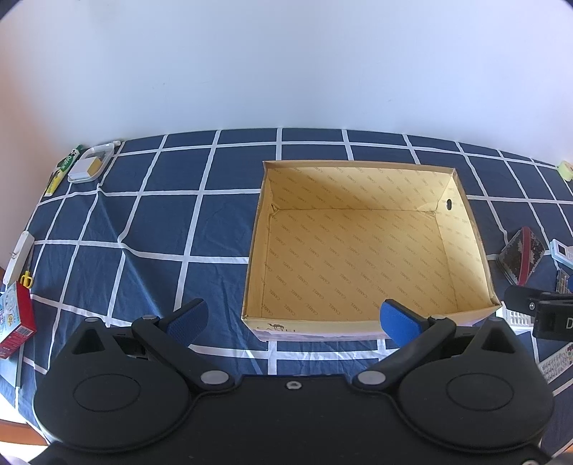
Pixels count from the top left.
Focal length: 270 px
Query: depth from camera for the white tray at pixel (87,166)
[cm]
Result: 55.9 centimeters
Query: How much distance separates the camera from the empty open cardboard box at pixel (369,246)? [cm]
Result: 42.6 centimeters
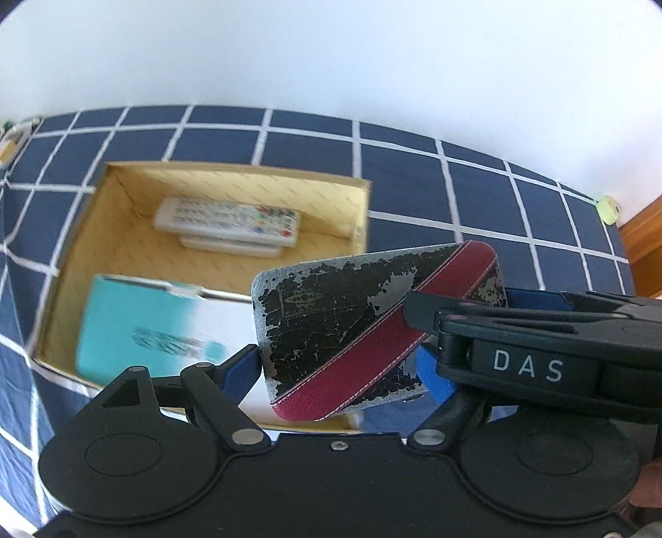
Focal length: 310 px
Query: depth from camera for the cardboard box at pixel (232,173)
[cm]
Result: 30.3 centimeters
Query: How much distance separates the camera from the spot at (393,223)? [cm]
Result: 42.5 centimeters
